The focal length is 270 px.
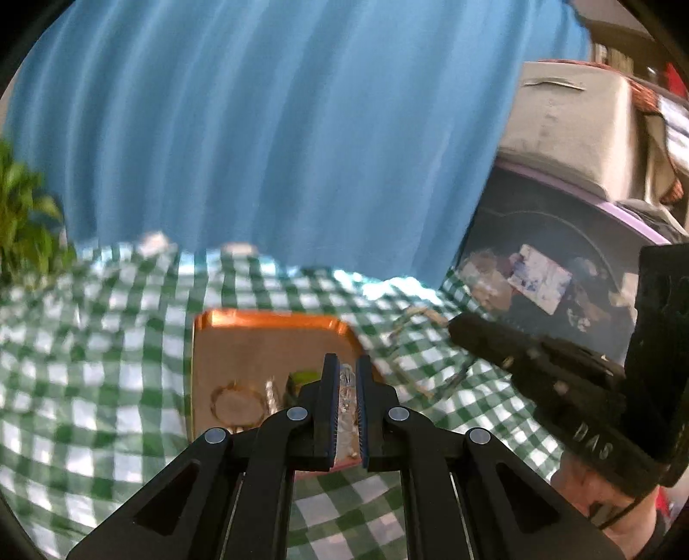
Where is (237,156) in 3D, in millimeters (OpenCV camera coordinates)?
(-208, -262, 438)

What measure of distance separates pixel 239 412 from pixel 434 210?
1.936 feet

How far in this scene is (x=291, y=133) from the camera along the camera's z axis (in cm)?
43.9

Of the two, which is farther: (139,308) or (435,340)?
(435,340)

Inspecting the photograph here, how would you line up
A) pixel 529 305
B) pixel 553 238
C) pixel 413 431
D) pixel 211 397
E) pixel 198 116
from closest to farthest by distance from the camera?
pixel 413 431, pixel 211 397, pixel 198 116, pixel 553 238, pixel 529 305

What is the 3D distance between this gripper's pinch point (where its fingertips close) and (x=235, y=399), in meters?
0.212

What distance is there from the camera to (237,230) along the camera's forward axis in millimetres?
540

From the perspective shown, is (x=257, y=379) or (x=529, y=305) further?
(x=529, y=305)

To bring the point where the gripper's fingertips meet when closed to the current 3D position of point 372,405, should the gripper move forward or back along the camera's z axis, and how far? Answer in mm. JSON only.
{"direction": "back", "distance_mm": 45}

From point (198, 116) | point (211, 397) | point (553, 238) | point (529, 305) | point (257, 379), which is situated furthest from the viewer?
point (529, 305)

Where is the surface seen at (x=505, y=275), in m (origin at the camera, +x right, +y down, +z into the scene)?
(0.424, -0.044, 0.608)

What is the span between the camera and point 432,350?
18.69 inches

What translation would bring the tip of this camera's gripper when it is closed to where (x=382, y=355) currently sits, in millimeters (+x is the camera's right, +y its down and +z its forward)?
(62, 72, 301)

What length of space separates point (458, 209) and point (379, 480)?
60.4 cm

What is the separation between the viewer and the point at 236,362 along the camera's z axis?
324mm

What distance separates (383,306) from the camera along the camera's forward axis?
0.584 m

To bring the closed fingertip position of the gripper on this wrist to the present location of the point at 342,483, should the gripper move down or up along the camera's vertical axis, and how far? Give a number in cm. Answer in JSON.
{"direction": "down", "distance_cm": 16.1}

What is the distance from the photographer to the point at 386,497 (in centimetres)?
21.6

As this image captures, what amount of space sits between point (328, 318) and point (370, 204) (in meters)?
0.257

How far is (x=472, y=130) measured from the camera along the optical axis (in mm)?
511

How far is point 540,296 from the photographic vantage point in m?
0.506

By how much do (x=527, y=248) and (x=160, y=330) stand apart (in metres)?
0.759

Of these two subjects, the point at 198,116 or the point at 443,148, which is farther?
the point at 443,148

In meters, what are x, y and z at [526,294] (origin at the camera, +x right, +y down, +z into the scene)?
(0.447, 0.006, 0.546)

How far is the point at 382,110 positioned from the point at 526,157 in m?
0.358

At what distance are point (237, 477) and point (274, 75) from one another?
57.4 centimetres

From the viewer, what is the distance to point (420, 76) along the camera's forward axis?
0.396 meters
